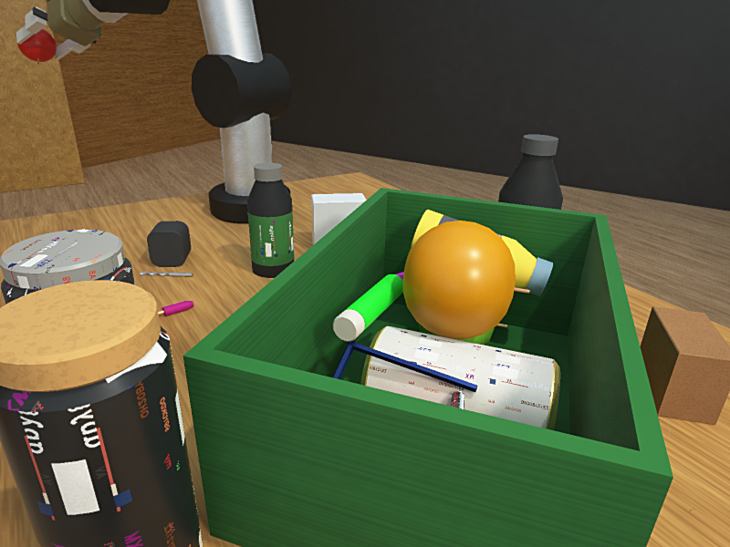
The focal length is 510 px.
Find the depth of the spot at pixel [595, 504].
Approximately 7.5 in.
The hex key seen at [400, 363] and the marker seen at [368, 307]: distance?
Approximately 1.7 in.
Estimate, in the real 3D scene, the distance from the jar seen at [95, 418] to the spot at pixel [595, 504].
Approximately 7.3 in.
